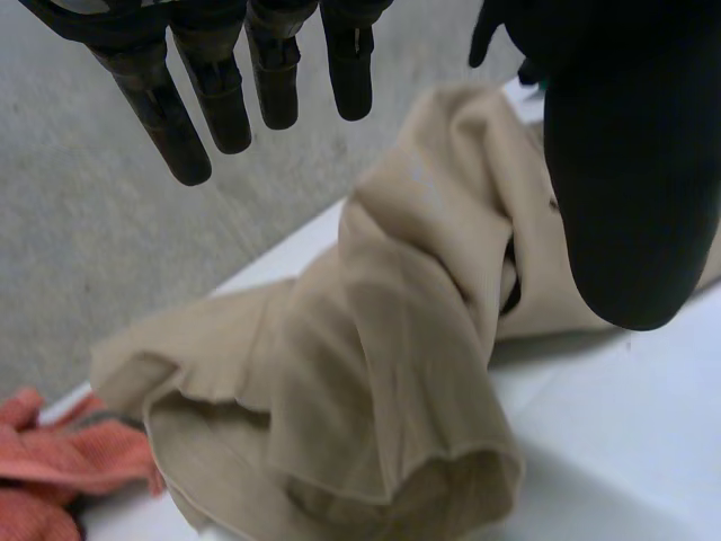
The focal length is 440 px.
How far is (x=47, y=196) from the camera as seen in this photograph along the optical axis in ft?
1.787

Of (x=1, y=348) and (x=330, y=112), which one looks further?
(x=330, y=112)

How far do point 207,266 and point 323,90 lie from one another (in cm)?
32.9

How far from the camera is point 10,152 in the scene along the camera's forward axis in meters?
0.522

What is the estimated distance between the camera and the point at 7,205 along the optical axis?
1.729 feet

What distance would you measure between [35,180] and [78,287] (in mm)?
140

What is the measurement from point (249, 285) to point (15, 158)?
0.314 meters

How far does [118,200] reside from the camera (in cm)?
58.3

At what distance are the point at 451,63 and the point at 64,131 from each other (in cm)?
63.2

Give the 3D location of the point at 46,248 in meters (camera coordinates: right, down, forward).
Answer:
(-0.396, -0.033, 0.551)

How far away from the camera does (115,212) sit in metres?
0.582

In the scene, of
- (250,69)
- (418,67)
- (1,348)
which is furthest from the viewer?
(418,67)

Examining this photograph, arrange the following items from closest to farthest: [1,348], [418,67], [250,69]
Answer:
[1,348] < [250,69] < [418,67]

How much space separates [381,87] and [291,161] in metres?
0.210

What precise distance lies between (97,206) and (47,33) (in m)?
0.209

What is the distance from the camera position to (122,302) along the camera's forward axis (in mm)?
600

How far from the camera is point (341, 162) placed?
730mm

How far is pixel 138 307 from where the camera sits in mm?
610

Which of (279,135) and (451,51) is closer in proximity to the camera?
(279,135)

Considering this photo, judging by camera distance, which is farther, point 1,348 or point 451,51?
point 451,51

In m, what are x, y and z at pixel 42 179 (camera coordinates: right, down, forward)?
(-0.394, -0.117, 0.540)

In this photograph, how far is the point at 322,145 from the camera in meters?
0.711

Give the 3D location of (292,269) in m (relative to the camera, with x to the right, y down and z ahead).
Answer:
(-0.083, -0.005, 0.533)
